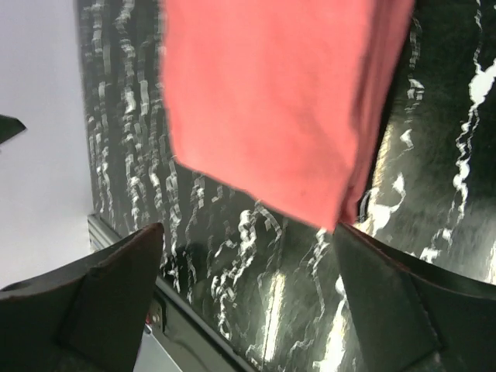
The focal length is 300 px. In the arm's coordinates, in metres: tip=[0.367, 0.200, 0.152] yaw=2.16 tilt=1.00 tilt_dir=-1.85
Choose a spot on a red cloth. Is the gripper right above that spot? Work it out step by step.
Red cloth: pixel (276, 85)
Going straight down, the gripper lands at: (362, 194)
Gap right in the image ≈ -0.064 m
Gap up in the image ≈ 0.086 m
Image right, in the arm's axes = (cos(yaw), sin(yaw)) = (cos(2.16), sin(2.16)) = (-0.556, 0.831)
Image up, in the arm's axes = (-sin(yaw), cos(yaw)) = (-0.831, -0.556)
Move = gap right * image right + gap up * image up = -0.064 * (-0.556, 0.831) + 0.086 * (-0.831, -0.556) = (-0.036, -0.101) m
New position = tip + move = (0.367, 0.200) + (-0.036, -0.101) = (0.331, 0.099) m
Length of the move = sqrt((-0.036)^2 + (-0.101)^2) = 0.107 m
Lined up (within 0.02 m)? 0.107 >= 0.02, so no
